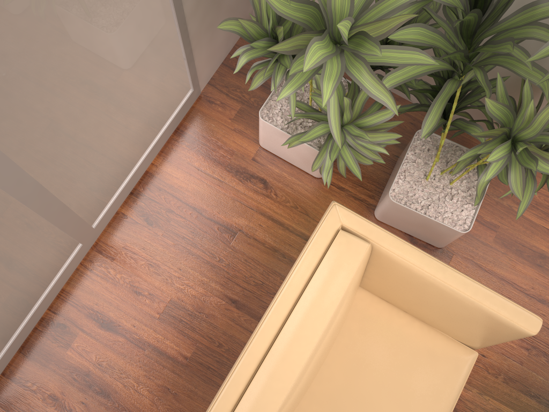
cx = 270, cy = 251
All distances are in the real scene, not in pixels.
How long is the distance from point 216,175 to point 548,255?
1852 mm

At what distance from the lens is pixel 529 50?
6.69 ft

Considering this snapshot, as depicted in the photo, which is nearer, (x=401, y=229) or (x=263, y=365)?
(x=263, y=365)

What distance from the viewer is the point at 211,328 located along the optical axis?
2.42m

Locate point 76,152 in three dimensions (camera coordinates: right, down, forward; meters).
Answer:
(-0.79, -0.40, 1.92)

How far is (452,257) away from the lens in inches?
99.9

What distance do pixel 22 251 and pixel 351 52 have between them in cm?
149

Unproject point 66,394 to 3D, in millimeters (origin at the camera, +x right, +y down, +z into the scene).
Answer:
(-1004, 697, 2323)

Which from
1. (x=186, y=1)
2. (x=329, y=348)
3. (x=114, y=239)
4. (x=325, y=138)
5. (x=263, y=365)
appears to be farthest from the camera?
(x=114, y=239)

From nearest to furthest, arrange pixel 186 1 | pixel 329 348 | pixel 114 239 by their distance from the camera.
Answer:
pixel 329 348 → pixel 186 1 → pixel 114 239

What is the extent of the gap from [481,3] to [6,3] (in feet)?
4.42

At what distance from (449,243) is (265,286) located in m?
0.98

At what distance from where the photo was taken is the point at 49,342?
2379 millimetres

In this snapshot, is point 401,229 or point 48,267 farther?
point 401,229

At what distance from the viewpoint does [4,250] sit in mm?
1832

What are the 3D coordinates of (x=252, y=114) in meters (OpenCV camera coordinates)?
(-0.11, -0.78, 2.70)

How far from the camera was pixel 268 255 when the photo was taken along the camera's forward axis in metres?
2.51

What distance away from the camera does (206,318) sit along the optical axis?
2.43m

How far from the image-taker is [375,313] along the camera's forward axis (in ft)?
6.74

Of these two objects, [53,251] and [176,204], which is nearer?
[53,251]

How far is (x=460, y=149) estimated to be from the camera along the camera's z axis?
2366mm

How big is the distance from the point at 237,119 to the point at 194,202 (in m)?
0.54

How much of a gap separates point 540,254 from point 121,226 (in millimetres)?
2254
